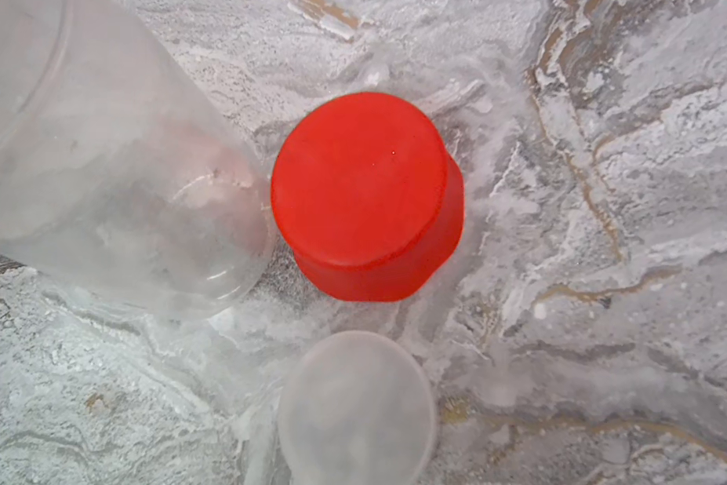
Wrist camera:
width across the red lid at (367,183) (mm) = 62
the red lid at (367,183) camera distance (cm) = 18
